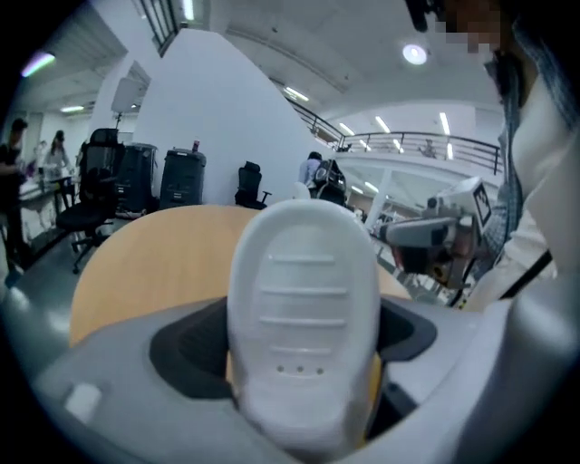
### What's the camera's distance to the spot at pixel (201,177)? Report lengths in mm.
about 1534 millimeters

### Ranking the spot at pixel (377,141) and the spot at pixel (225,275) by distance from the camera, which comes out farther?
the spot at pixel (377,141)

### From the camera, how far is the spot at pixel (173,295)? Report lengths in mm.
about 156 millimeters

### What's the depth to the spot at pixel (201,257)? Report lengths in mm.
about 262 millimeters

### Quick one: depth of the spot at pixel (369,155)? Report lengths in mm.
about 2759 millimeters

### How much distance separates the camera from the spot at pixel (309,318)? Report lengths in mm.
about 79 millimeters

